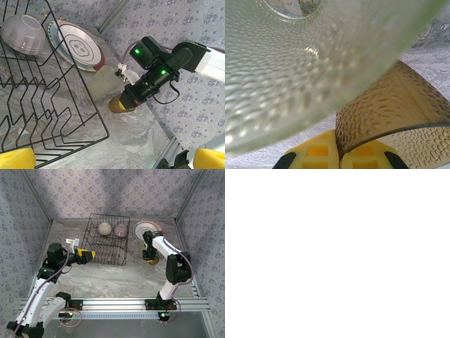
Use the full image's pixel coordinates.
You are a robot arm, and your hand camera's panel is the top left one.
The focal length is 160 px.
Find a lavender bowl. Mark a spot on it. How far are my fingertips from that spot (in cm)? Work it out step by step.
Where the fingertips would meet: pixel (114, 157), depth ≈ 9.3 cm
Lavender bowl: pixel (22, 34), depth ≈ 39.9 cm
Ahead = object depth - fingertip depth = 39.9 - 9.3 = 30.6 cm
Right of the fingertips ≈ -22.7 cm
Down from the fingertips ≈ -19.4 cm
Straight-line distance = sqrt(ahead^2 + right^2 + down^2) = sqrt(30.6^2 + (-22.7)^2 + (-19.4)^2) = 42.8 cm
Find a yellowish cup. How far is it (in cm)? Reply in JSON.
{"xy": [103, 81], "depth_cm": 47.7}
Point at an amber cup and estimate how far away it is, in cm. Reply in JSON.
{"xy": [114, 104], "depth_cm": 55.5}
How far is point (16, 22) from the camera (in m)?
0.39
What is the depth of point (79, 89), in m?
0.54
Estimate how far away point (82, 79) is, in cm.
39.6
